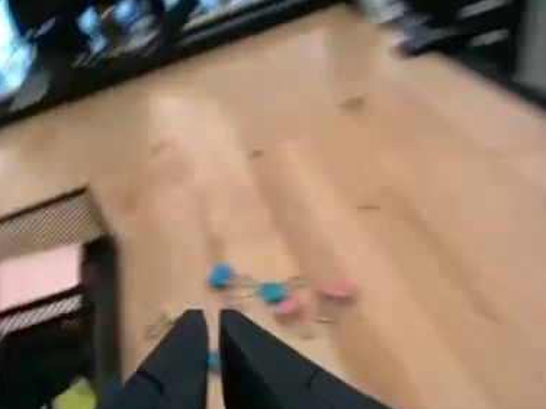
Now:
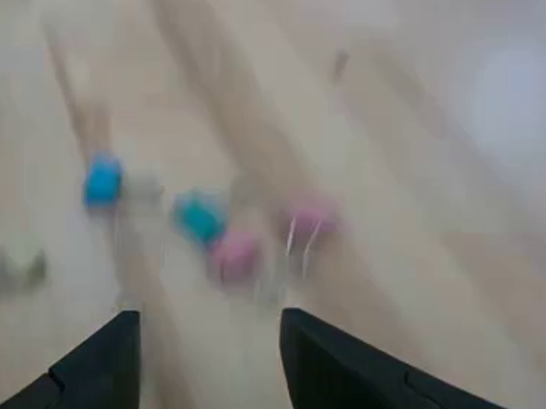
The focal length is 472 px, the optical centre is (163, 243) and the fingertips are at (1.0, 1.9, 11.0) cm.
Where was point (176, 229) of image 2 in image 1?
[257, 300]
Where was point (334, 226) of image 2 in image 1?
[355, 299]
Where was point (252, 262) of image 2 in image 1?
[298, 316]
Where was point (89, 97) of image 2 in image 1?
[217, 233]
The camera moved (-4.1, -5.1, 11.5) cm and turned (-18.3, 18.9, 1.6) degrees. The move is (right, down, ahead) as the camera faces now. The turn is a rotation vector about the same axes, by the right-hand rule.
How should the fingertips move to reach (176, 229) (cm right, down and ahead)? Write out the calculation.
In image 1: (257, 300)
Lens distortion: small
With the camera's turn undone = (257, 300) rotated by (18.3, -18.9, -1.6) degrees = (98, 146)
Disparity in y = 146 - 229 = -83 px
Pixels from centre = 146 - 243 = -97 px
Depth = (focal length × move down - pixels from centre × move ahead) / disparity = (472 × (-5.1) - (-97) × 11.5) / (-83) = (-2407.2 - (-1115.5)) / (-83) = -1291.7 / (-83) = 15.6 cm
Right of the camera = (x - centre x) × depth / focal length = (176 - 163) × 15.6 / 472 = 0.4 cm
Down from the camera = (y - centre y) × depth / focal length = (229 - 243) × 15.6 / 472 = -0.5 cm
Offset = (right, down, depth) - fingertips = (0.4, -0.5, 15.6) - (1.0, 1.9, 11.0) = (-0.6, -2.4, 4.6) cm
Between the fingers? no
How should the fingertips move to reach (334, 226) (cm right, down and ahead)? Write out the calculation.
In image 1: (355, 299)
Lens distortion: small
With the camera's turn undone = (355, 299) rotated by (18.3, -18.9, -1.6) degrees = (189, 144)
Disparity in x = 189 - 334 = -145 px
Pixels from centre = 189 - 163 = 26 px
Depth = (focal length × move right - pixels from centre × move ahead) / disparity = (472 × (-4.1) - 26 × 11.5) / (-145) = (-1935.2 - 299) / (-145) = -2234.2 / (-145) = 15.4 cm
Right of the camera = (x - centre x) × depth / focal length = (334 - 163) × 15.4 / 472 = 5.6 cm
Down from the camera = (y - centre y) × depth / focal length = (226 - 243) × 15.4 / 472 = -0.6 cm
Offset = (right, down, depth) - fingertips = (5.6, -0.6, 15.4) - (1.0, 1.9, 11.0) = (4.6, -2.5, 4.4) cm
Between the fingers? no
